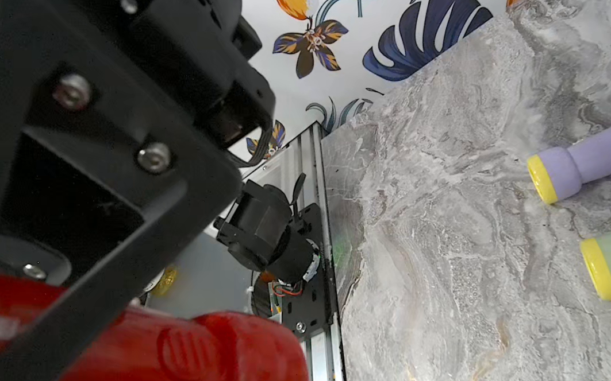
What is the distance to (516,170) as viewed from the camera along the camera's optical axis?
1.349 ft

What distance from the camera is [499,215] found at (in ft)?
1.297

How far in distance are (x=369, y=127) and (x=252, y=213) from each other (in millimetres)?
288

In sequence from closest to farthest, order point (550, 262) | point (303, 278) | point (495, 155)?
point (550, 262)
point (495, 155)
point (303, 278)

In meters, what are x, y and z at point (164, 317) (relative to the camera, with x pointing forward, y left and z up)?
(0.114, 0.041, -0.034)

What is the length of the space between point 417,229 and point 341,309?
13.0 centimetres

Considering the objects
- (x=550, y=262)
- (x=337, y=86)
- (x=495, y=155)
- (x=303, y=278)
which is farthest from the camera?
(x=337, y=86)

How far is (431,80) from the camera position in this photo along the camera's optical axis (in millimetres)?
603

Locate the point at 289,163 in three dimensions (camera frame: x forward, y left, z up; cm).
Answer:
(73.0, 2.8, 4.7)

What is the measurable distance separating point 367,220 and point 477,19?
0.395 m

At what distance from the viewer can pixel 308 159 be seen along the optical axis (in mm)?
695

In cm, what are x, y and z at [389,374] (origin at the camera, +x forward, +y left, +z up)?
(37.5, -8.5, -17.1)

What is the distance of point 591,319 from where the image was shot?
0.953 ft

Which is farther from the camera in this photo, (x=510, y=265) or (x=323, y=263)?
(x=323, y=263)

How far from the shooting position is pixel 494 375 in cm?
31.4

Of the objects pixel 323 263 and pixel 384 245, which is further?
pixel 323 263

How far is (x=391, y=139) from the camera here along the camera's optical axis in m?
0.589

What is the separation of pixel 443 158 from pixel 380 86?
264mm

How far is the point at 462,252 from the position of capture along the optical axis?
39.8 cm

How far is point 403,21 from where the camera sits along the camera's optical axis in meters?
0.646

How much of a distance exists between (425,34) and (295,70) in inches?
9.07

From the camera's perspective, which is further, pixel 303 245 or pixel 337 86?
pixel 337 86

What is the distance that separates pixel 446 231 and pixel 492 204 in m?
0.057
